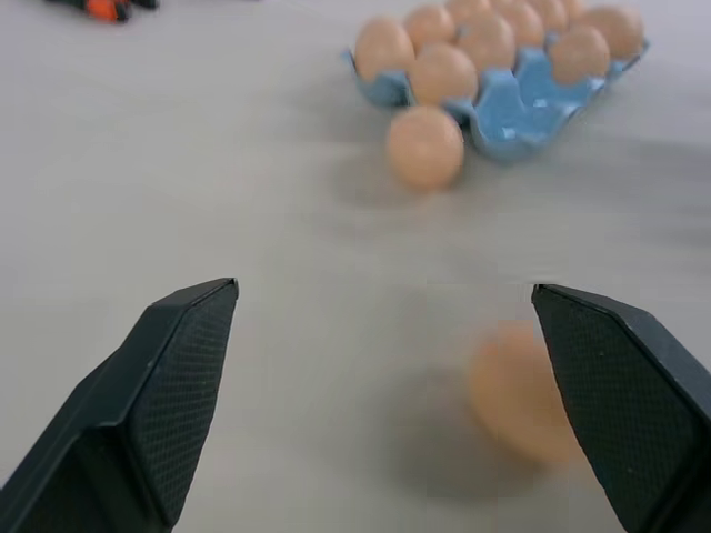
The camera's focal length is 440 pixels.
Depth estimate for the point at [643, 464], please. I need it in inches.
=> Roughly 2.6 in.
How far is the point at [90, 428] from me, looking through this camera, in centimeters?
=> Roughly 5.5 cm.
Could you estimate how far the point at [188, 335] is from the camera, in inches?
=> Roughly 2.9 in.
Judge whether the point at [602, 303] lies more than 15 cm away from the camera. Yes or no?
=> No.
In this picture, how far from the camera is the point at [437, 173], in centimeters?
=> Roughly 21.2 cm.
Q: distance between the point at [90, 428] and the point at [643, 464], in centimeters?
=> Roughly 7.7 cm.
